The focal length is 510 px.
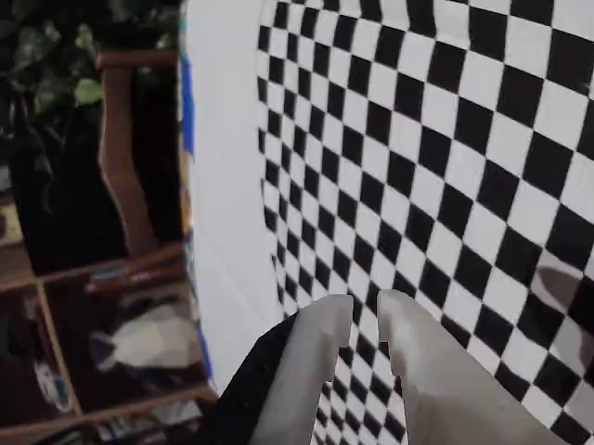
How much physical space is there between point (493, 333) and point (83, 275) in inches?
49.14

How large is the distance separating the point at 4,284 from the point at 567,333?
156.9cm

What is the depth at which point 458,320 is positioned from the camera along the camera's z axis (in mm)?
226

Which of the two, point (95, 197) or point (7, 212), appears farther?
point (7, 212)

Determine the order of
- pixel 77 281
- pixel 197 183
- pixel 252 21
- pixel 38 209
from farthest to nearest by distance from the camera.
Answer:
1. pixel 77 281
2. pixel 38 209
3. pixel 197 183
4. pixel 252 21

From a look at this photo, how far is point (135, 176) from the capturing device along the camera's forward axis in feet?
2.464

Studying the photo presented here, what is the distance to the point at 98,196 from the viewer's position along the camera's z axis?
979 mm

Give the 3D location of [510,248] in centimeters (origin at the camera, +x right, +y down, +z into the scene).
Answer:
(6.9, 1.2, 19.1)

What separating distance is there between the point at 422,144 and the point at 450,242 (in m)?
0.046

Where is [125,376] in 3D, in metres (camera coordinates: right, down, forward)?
(-0.561, 0.425, 1.208)

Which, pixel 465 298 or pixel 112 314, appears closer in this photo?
pixel 465 298

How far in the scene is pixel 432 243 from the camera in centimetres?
23.3

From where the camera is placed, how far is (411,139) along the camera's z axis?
9.09 inches

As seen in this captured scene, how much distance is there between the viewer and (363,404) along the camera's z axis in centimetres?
32.5

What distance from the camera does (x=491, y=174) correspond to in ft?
0.633

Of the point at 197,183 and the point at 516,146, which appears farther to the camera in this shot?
the point at 197,183

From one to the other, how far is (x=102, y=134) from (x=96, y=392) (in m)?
0.805

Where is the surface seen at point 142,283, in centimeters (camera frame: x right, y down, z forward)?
(-50.1, 16.7, 124.2)

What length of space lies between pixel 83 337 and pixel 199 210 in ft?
2.855

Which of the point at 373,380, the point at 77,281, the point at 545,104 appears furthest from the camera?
the point at 77,281

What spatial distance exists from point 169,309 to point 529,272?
125.2 centimetres

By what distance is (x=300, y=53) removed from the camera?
0.994 ft

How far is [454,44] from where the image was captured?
19.3 cm
